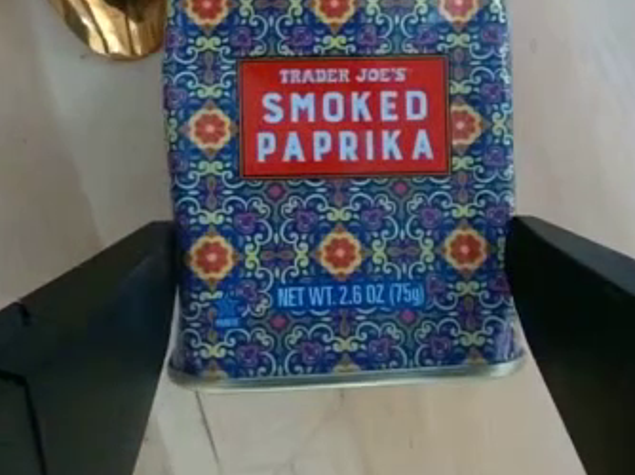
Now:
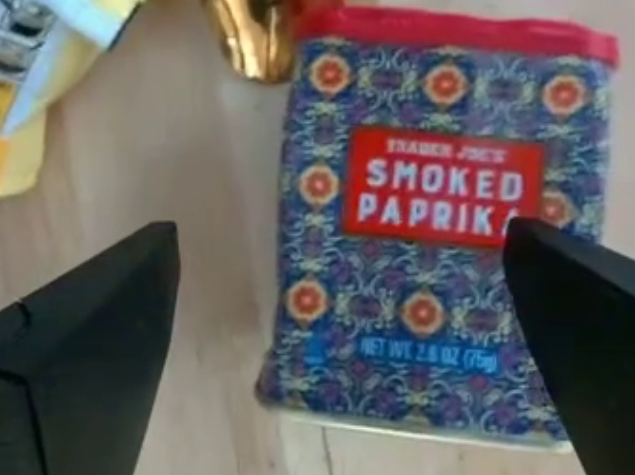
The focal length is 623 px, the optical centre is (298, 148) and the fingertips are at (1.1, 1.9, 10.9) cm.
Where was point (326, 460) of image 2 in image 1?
[203, 425]
